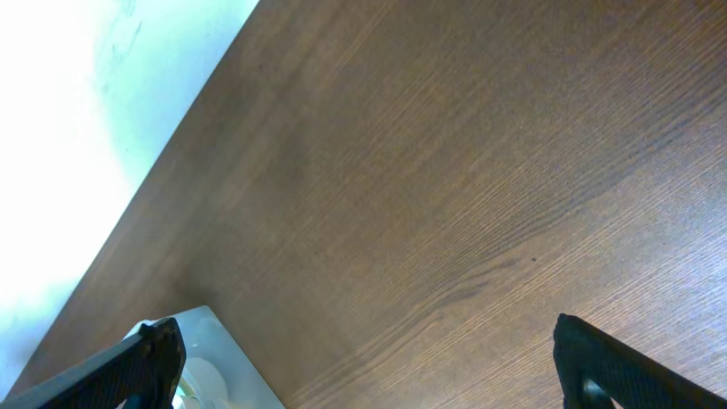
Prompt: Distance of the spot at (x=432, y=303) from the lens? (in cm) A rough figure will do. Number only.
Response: 39

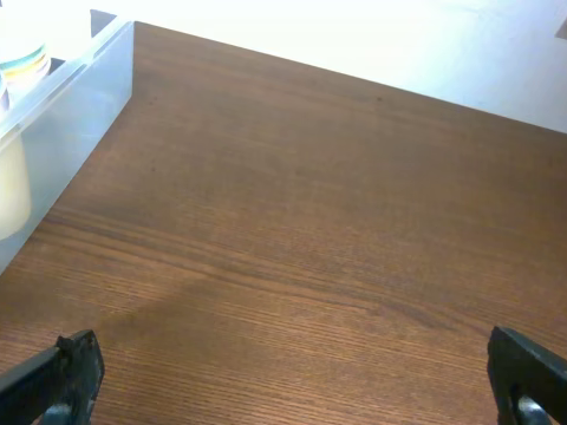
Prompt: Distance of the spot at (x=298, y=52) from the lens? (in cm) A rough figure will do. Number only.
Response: 58

